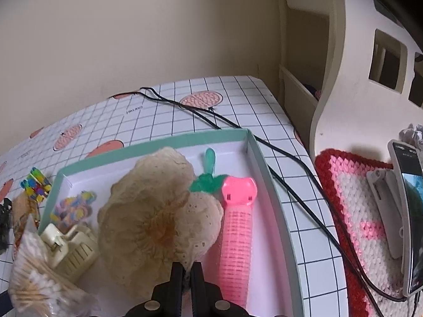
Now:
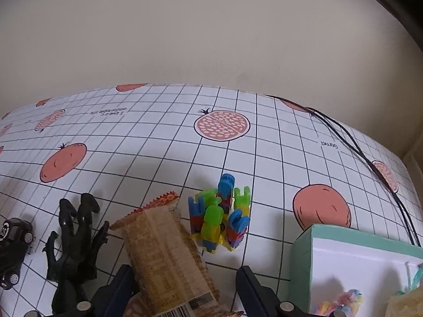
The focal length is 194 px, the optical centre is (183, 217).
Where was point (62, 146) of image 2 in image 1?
[4, 183]
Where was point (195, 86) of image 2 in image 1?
[65, 117]
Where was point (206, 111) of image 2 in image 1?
[62, 133]
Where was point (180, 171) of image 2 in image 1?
hidden
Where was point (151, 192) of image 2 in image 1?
hidden
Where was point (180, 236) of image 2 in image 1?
[24, 198]
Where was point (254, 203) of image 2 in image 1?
hidden
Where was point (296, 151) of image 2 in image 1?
[100, 131]
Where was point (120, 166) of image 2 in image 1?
hidden
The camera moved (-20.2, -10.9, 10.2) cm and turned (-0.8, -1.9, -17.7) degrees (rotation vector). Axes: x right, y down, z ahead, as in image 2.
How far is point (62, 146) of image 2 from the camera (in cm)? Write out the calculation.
Match in image 1: (4, 183)
Lens distortion: too large to triangulate
Depth by eye ≈ 21.5 cm
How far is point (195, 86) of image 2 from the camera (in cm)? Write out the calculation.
Match in image 1: (65, 117)
Lens distortion: too large to triangulate
Depth by eye ≈ 26.1 cm
